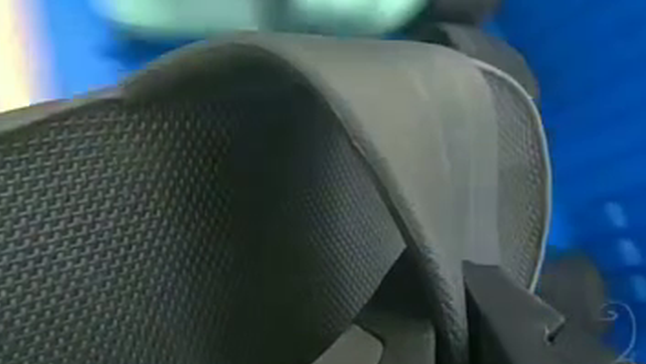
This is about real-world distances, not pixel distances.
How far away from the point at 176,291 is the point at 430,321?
0.072 m

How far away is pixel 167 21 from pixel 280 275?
30.0 cm

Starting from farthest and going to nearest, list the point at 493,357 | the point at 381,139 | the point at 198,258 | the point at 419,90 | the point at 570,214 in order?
the point at 570,214 → the point at 198,258 → the point at 419,90 → the point at 381,139 → the point at 493,357

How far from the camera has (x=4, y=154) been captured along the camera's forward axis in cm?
11.5

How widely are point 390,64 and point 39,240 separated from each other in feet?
0.247

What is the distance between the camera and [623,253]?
19.50 inches

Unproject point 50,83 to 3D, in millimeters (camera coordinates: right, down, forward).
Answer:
(-90, -33, 206)

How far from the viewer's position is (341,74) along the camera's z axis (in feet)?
0.320

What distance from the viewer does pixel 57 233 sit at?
12.0 cm

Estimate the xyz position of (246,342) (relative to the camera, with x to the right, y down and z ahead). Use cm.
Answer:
(-1.7, 3.7, 14.0)

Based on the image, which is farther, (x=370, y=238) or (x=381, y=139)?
(x=370, y=238)

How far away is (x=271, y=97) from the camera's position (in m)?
0.130

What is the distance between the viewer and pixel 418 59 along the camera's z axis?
0.122 metres

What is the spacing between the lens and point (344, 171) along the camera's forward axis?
5.41 inches

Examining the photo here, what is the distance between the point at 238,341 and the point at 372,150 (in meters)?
0.070

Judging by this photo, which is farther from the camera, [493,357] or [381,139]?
[381,139]

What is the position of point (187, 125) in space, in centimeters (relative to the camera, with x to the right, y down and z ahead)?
(-2.8, -1.2, 12.7)

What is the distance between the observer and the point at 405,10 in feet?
1.467

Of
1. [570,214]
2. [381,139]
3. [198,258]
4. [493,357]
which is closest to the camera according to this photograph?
[493,357]

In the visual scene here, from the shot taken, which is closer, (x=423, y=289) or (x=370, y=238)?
(x=423, y=289)

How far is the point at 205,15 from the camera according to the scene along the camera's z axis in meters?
0.404

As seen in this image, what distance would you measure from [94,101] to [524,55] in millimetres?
506
